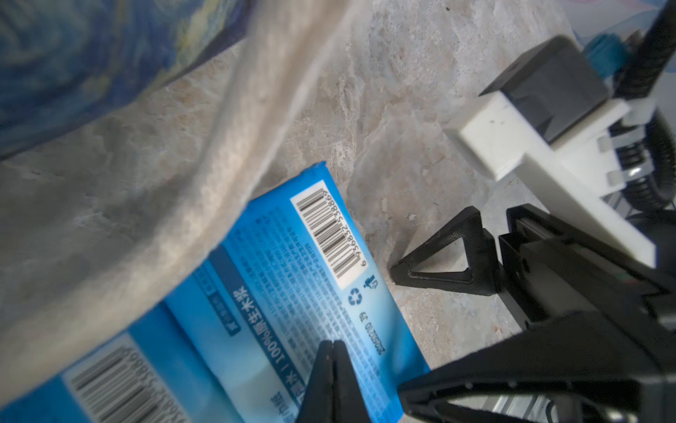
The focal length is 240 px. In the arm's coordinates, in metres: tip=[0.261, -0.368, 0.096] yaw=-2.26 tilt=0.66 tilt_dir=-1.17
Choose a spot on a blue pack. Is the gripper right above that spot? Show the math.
Blue pack: at (292, 275)
Where the gripper would land: (325, 339)
Error right in the image ≈ -0.015 m
Error up in the image ≈ 0.026 m
Image right, in the arm's axes = (cos(yaw), sin(yaw)) = (cos(-2.26), sin(-2.26)) = (-0.636, -0.772)
Image up, in the arm's axes = (-sin(yaw), cos(yaw)) = (0.772, -0.636)
Move = error right × image right + error up × image up = -0.015 × (-0.636, -0.772) + 0.026 × (0.772, -0.636) = (0.030, -0.005) m
New position = tip + move = (0.261, -0.368) + (0.030, -0.005) = (0.291, -0.373) m
Distance to move = √(0.030² + (-0.005)²) = 0.030 m
Lined up (within 0.02 m)? 0.030 ≥ 0.02, so no
